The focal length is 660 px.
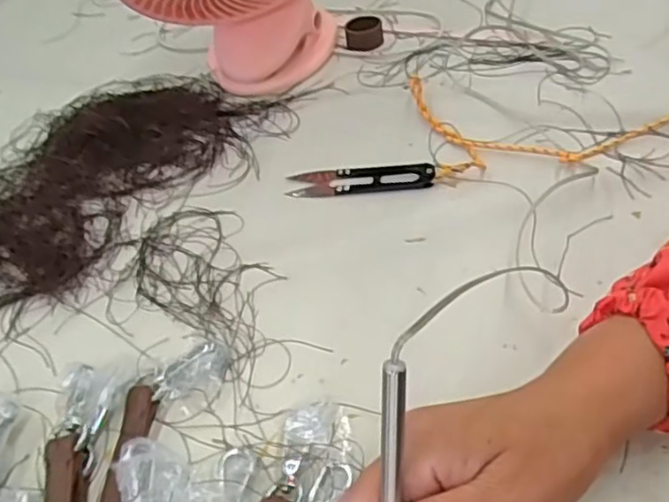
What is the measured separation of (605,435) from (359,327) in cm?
16.2

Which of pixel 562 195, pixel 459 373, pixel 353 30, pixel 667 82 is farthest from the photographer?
pixel 353 30

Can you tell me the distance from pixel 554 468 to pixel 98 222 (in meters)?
0.346

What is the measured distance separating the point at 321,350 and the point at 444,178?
14.6cm

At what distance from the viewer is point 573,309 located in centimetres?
37.4

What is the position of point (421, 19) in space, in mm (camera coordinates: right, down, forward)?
(73, -195, 552)

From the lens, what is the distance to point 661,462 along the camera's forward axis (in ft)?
1.023

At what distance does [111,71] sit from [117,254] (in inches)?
7.85

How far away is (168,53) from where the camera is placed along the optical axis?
0.570 meters

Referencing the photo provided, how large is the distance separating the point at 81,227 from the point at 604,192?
353 mm

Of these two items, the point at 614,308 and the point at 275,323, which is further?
the point at 275,323

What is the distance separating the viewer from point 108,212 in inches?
18.55

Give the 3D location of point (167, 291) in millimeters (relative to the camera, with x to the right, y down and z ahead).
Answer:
(-104, 25, 419)

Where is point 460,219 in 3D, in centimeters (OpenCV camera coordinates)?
(8.2, -2.0, 42.0)

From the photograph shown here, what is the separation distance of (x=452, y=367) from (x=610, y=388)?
0.343 feet

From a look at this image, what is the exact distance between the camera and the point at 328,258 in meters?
0.423

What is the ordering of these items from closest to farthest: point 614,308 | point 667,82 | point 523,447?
point 523,447 < point 614,308 < point 667,82

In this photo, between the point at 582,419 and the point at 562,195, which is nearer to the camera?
the point at 582,419

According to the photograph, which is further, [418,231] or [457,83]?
[457,83]

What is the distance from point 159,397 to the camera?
1.229 feet

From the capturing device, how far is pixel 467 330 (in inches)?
14.48

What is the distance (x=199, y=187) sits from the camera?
0.474 metres

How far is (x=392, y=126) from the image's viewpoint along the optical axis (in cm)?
47.5
